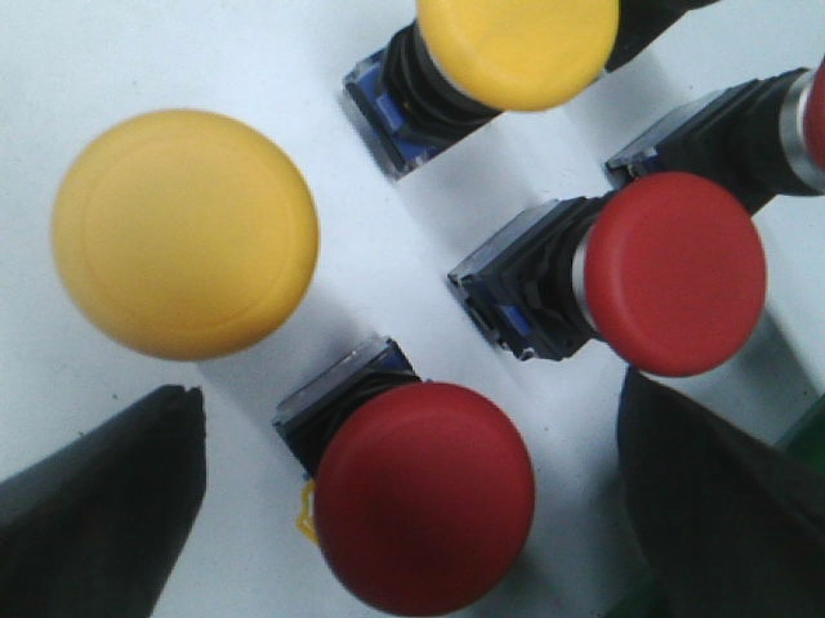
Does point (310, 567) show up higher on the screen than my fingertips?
no
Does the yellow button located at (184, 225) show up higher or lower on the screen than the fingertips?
higher
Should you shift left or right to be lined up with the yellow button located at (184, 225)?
left
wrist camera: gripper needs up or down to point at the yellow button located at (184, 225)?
up
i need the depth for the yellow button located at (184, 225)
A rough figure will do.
about 94 millimeters
